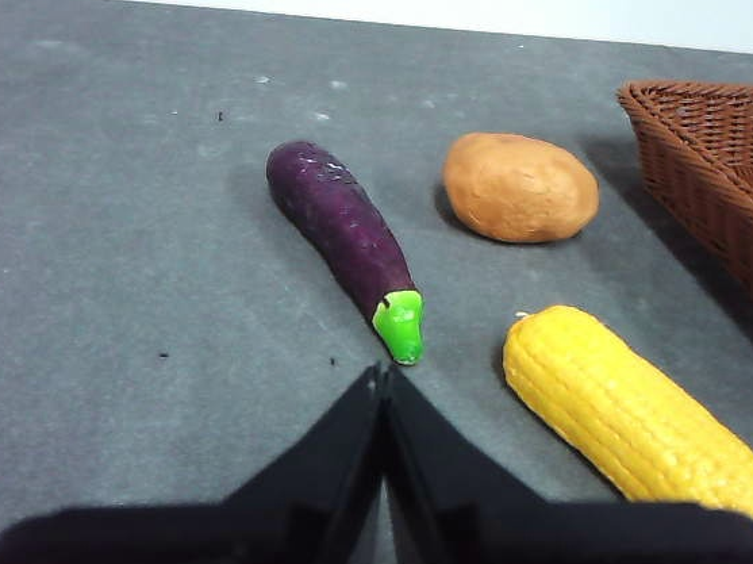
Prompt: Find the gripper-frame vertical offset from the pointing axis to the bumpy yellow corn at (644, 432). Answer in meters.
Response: Down 0.061 meters.

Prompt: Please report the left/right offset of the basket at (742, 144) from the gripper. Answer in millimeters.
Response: Right 272 millimeters.

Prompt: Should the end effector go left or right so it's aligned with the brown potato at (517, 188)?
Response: Right.

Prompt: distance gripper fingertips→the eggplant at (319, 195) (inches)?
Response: Around 7.9 inches.

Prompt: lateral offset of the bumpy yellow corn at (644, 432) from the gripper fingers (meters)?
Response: Right 0.092 meters.

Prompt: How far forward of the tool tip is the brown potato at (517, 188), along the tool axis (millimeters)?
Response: Around 216 millimeters.

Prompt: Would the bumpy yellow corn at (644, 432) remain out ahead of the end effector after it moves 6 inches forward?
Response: No.

